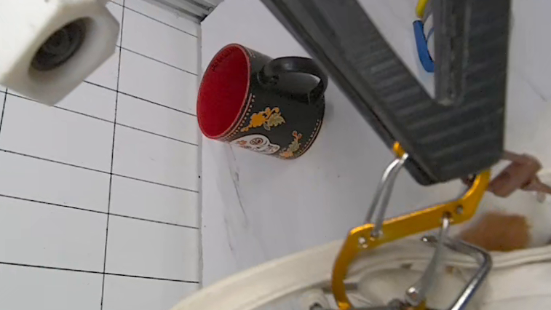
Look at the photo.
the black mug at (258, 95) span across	3.6 in
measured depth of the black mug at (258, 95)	19.3 in
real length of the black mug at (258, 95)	5.5 in
